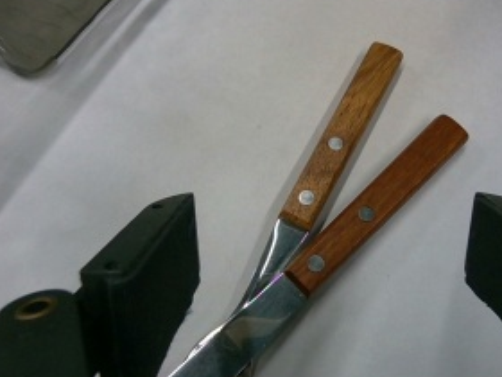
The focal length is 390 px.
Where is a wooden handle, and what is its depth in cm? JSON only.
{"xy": [441, 139], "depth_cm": 16.2}
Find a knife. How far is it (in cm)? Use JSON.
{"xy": [239, 341], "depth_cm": 12.9}
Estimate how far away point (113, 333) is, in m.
0.065
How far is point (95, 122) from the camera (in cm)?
16.9
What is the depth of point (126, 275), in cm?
6.5
